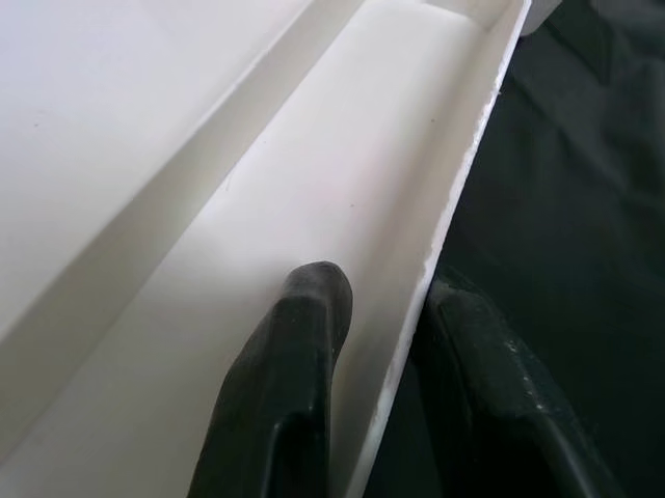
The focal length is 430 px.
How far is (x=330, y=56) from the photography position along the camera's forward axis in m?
0.183

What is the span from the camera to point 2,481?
92 millimetres

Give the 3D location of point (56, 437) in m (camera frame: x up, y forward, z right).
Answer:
(-0.045, 0.099, -0.067)

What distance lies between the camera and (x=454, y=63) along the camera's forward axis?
0.611 feet

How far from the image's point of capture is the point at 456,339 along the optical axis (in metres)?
0.066

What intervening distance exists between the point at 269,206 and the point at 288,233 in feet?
0.041

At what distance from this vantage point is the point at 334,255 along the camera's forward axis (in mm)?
131

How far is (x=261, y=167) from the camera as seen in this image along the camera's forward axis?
0.488 ft

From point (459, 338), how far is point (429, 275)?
1.6cm

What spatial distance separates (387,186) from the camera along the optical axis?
0.148 m

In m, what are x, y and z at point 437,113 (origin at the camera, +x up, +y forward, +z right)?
(0.053, 0.167, 0.039)

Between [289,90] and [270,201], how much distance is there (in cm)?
5.4

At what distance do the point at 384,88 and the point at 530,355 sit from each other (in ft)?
0.462

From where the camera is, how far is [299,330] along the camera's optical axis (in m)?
0.066

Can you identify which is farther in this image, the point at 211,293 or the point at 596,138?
the point at 596,138

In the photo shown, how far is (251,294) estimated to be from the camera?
0.400ft

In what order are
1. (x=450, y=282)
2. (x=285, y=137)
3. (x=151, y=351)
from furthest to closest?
(x=285, y=137) → (x=151, y=351) → (x=450, y=282)

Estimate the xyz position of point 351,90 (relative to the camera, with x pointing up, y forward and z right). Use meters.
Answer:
(0.065, 0.175, 0.005)

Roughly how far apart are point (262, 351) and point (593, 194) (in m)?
0.164

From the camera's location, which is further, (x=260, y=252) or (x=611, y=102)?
(x=611, y=102)

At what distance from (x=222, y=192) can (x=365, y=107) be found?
0.070 meters

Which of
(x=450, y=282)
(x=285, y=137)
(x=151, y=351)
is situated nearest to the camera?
(x=450, y=282)

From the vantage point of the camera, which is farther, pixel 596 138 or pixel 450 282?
pixel 596 138
